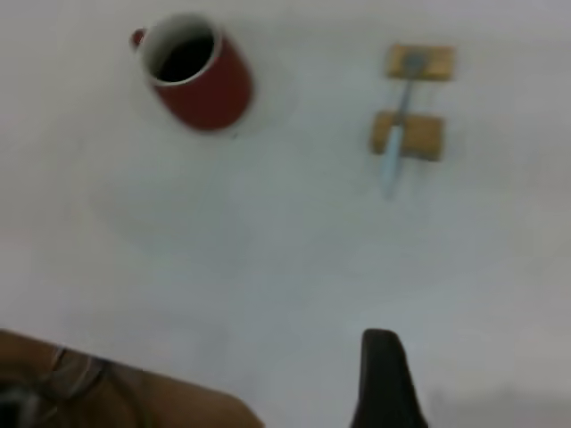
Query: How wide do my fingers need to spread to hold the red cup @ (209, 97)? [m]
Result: Approx. 0.08 metres.
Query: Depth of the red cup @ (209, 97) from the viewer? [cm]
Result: Approx. 50 centimetres.
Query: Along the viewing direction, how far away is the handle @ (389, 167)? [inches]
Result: Approx. 20 inches.
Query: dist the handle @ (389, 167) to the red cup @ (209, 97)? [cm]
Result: Approx. 18 centimetres.
